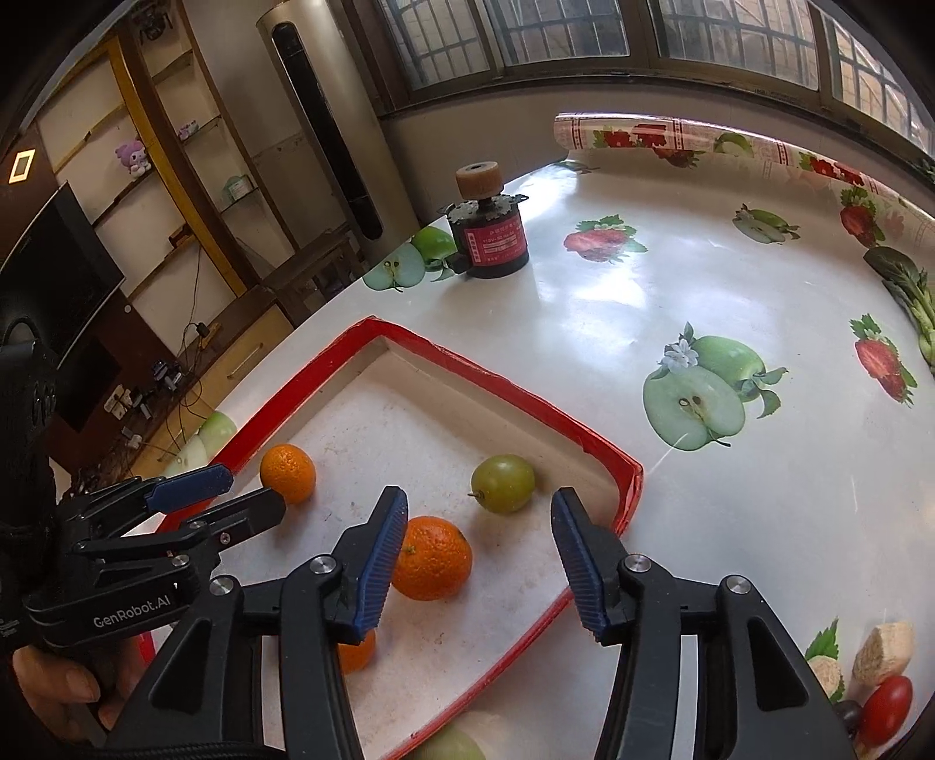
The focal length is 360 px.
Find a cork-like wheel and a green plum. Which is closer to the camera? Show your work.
Cork-like wheel: pixel (479, 181), depth ≈ 22.4 cm
Green plum: pixel (503, 484), depth ≈ 14.6 cm
Comparison: 14.6 < 22.4
Answer: green plum
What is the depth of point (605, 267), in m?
0.257
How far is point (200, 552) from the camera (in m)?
0.094
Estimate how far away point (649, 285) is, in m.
0.232
